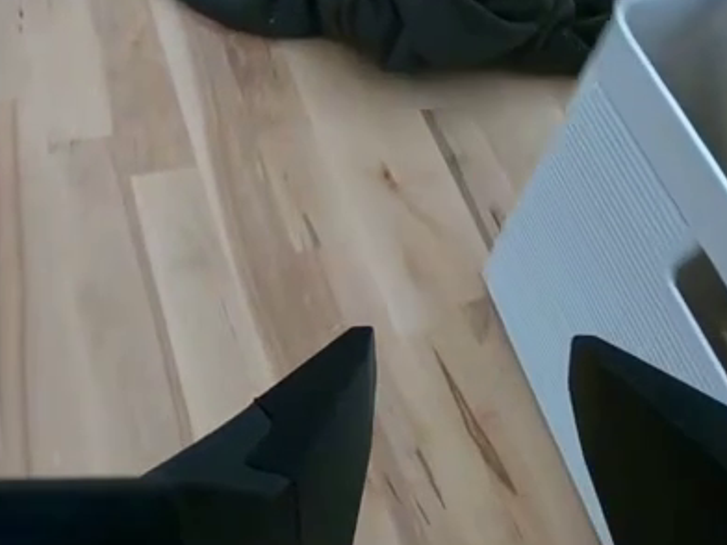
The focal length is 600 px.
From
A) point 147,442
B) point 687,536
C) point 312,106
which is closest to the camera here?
point 687,536

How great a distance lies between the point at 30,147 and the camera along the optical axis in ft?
1.35

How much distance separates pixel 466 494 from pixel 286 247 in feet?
0.63

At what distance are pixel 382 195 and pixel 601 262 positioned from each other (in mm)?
192

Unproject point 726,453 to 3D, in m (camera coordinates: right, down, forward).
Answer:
(0.039, 0.020, 0.062)

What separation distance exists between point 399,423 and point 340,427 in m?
0.30

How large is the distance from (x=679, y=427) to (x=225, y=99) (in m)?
0.44

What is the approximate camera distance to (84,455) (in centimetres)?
33.2

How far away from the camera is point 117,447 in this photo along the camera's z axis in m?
0.34

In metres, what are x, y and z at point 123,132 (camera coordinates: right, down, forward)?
(-0.164, -0.097, 0.428)

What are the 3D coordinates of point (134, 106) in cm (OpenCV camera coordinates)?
(-16.1, -11.8, 43.9)

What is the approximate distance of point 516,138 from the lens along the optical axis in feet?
1.61

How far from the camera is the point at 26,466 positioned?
0.33 metres

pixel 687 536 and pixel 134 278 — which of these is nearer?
pixel 687 536

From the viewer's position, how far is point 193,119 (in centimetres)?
44.2

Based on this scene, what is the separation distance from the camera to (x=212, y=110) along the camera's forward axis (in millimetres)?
449

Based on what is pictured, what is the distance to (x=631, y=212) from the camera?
0.26 metres

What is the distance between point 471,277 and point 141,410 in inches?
8.83

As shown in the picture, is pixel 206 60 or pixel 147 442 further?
pixel 206 60

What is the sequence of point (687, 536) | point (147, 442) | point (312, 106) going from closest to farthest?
1. point (687, 536)
2. point (147, 442)
3. point (312, 106)

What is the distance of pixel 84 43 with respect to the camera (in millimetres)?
456

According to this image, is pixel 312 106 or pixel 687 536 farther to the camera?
pixel 312 106

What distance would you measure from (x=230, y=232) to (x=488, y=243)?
0.18 m
